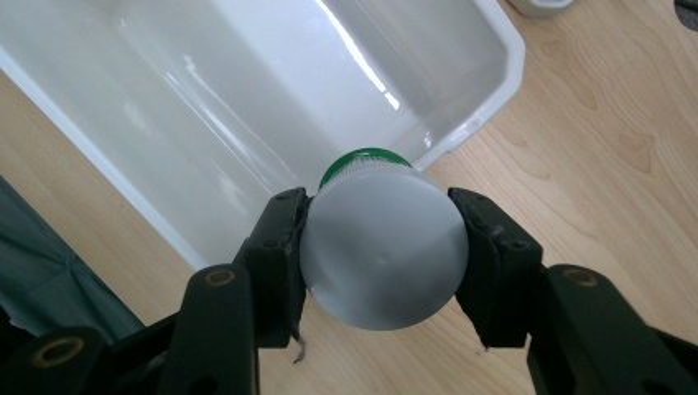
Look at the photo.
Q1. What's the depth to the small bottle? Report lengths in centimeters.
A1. Estimated at 8.4 cm.

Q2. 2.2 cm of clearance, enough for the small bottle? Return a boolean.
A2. False

